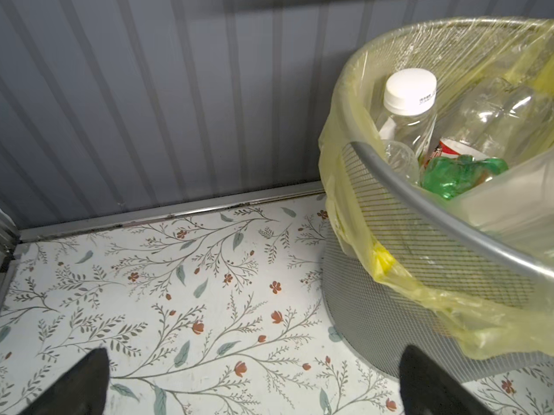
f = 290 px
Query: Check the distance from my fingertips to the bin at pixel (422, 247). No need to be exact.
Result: 5 in.
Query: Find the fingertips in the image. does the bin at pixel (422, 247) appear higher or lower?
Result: Higher.
